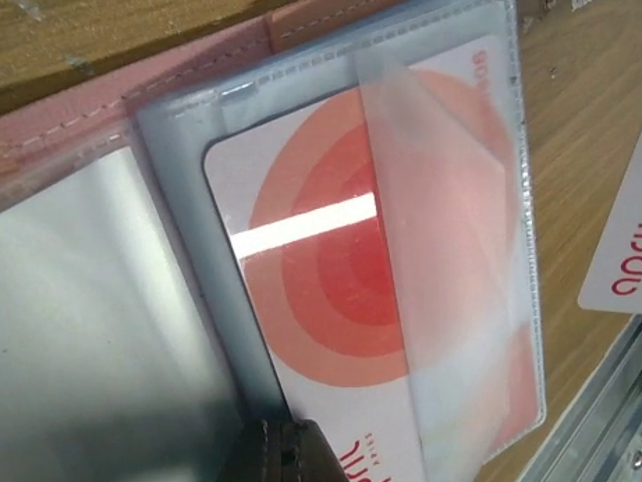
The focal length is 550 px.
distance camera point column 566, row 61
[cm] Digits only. 15.9
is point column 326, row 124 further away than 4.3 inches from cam Nope
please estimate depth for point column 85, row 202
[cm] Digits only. 6.8
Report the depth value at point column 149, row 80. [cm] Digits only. 7.3
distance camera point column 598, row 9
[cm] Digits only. 16.8
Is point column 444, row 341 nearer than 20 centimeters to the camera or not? Yep
